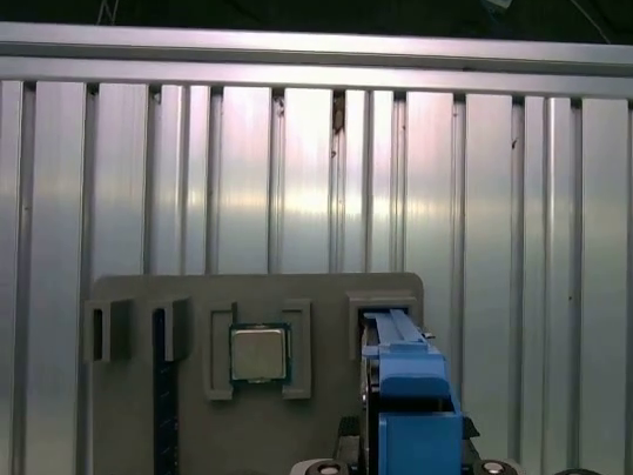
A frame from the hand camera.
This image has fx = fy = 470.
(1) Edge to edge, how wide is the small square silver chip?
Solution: About 3.3 cm
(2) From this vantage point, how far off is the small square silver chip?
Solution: About 28.0 cm
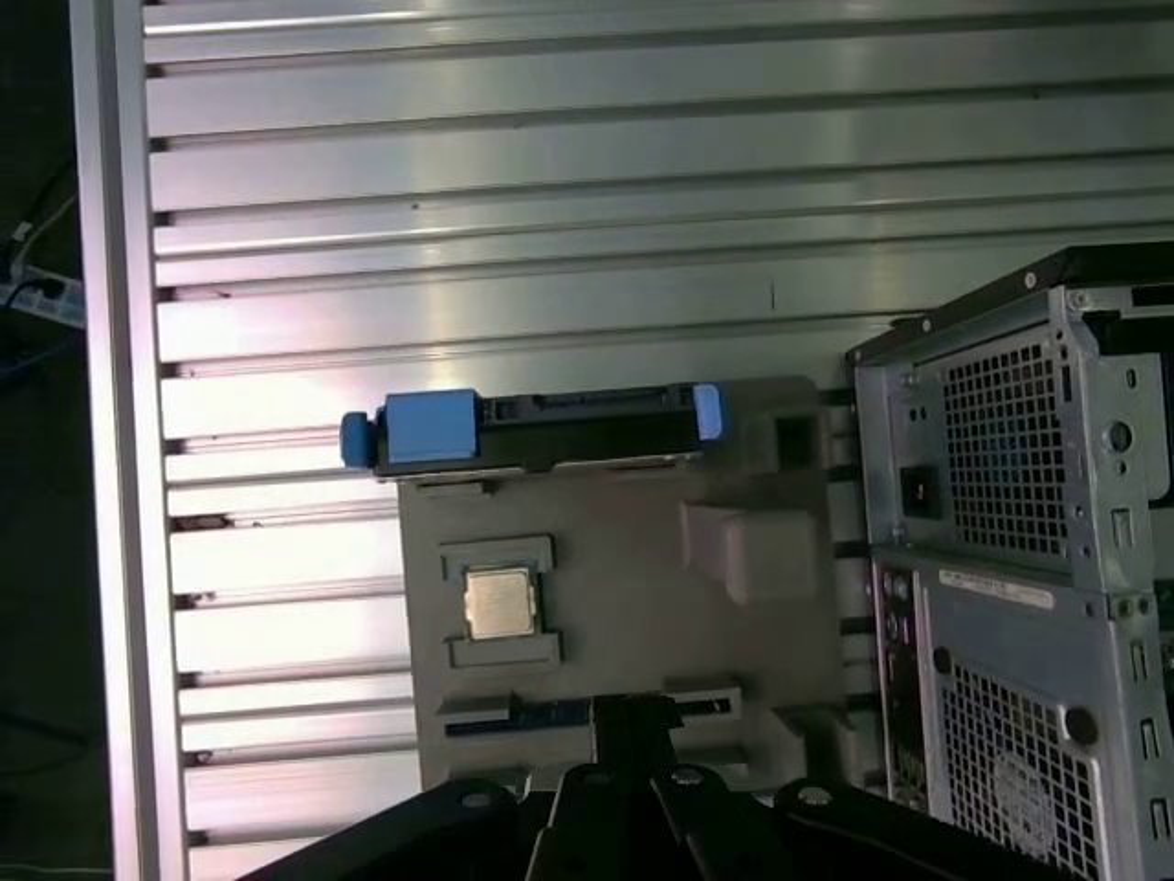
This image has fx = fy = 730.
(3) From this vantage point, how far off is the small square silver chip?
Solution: About 35.4 cm
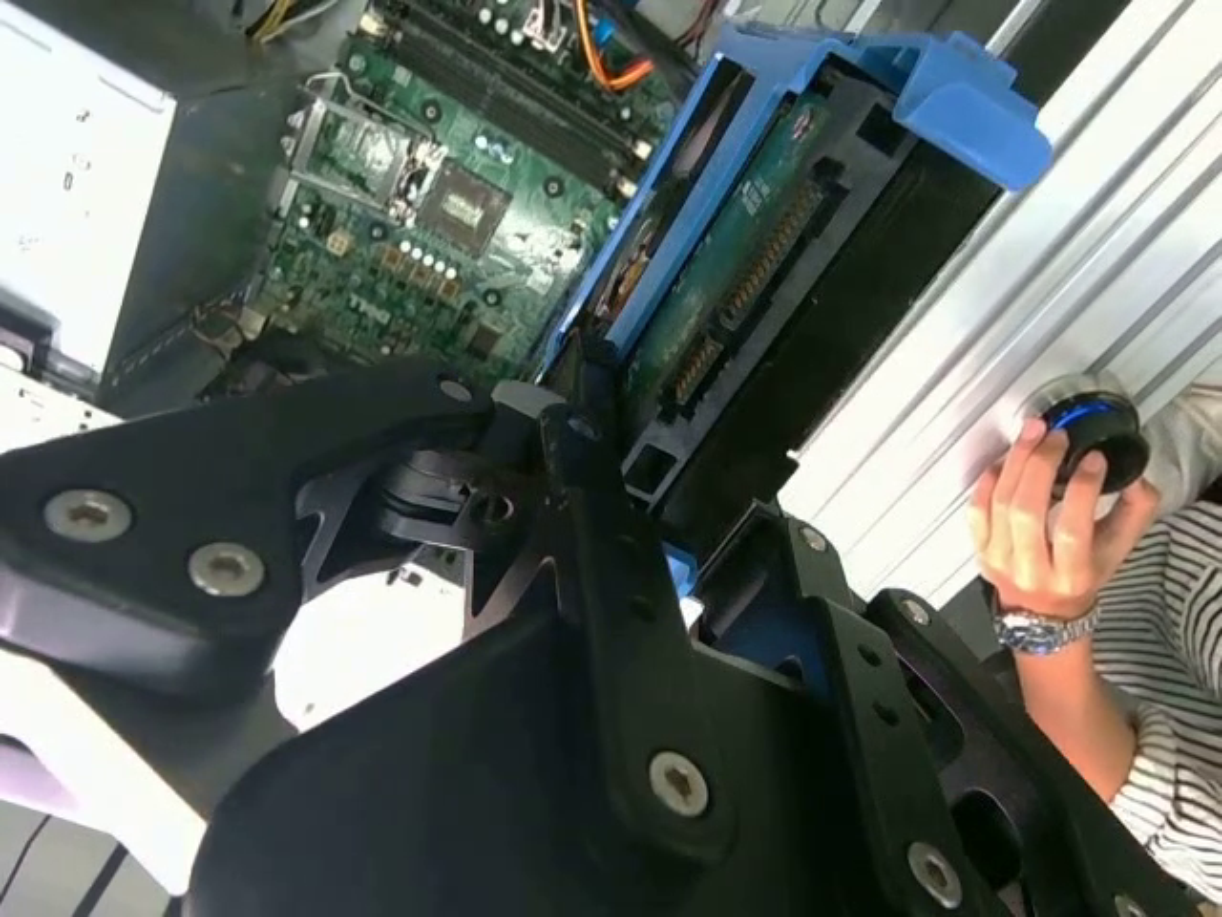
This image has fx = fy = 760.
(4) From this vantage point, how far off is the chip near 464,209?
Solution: About 42.5 cm
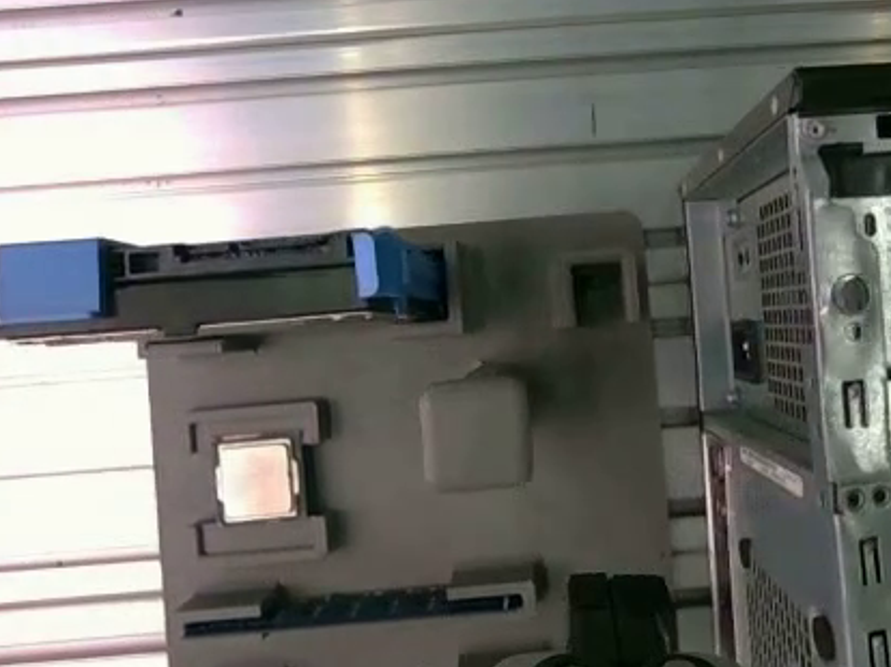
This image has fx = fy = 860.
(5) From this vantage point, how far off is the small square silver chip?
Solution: About 35.2 cm
